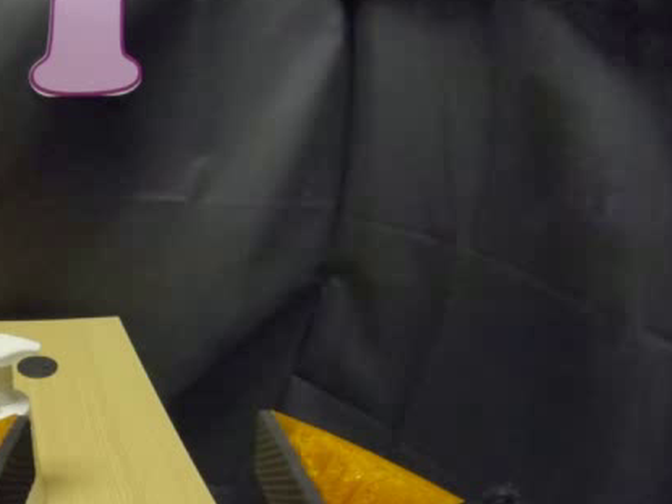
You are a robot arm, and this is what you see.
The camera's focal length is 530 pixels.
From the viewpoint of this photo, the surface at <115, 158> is 68.6 cm away.
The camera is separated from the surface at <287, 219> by 90.2 cm.
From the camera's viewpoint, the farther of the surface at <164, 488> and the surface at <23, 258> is the surface at <23, 258>.
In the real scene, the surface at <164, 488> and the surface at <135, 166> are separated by 52.4 cm, point to point.
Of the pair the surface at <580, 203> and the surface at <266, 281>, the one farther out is the surface at <266, 281>.
